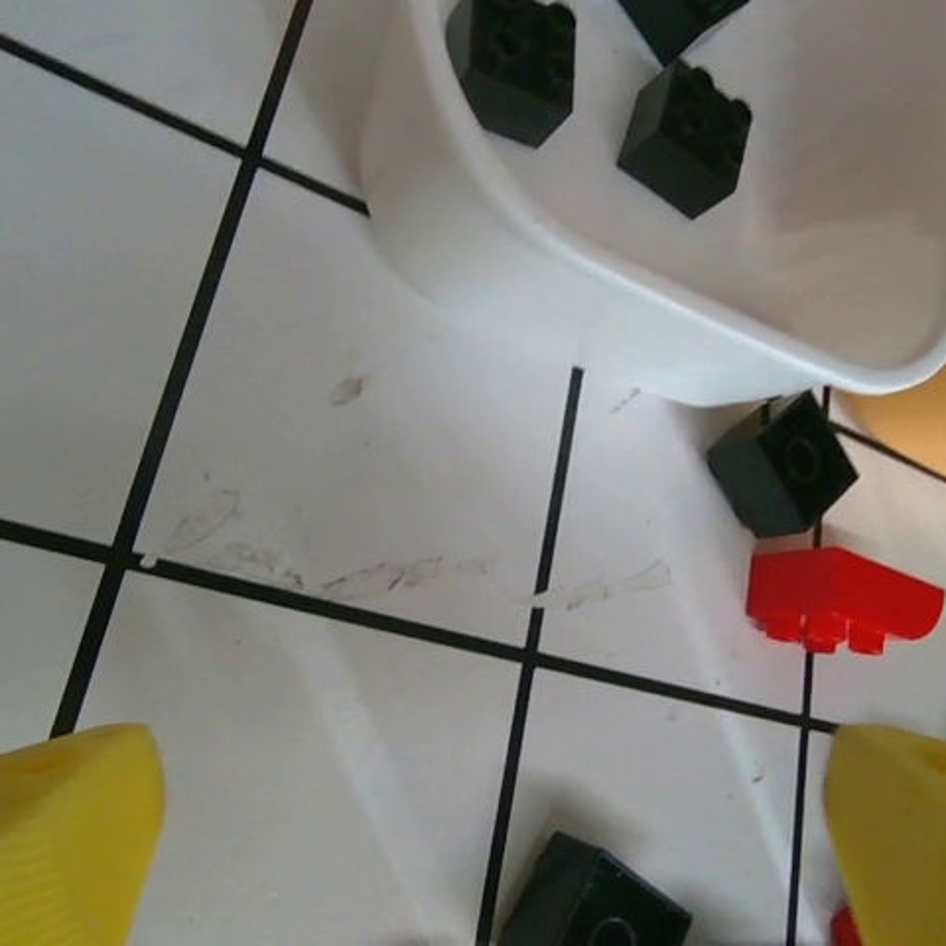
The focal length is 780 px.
Putting the red curved lego at (818, 600) and the small black lego at (511, 48) in a lunchbox without changing their sideways order in the image, on which side does the small black lego at (511, 48) end up: left or right? Format: JSON

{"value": "left"}

If the camera pans right, will the white container at (830, 274) drift toward the middle of the frame? Format: JSON

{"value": "yes"}

Does moving the small black lego at (511, 48) a short way to the right in the image take it farther from the red curved lego at (818, 600)? Format: JSON

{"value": "no"}

If this photo were rotated a quarter turn clockwise, which part would the white container at (830, 274) end up in, bottom or top? Format: JSON

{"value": "bottom"}

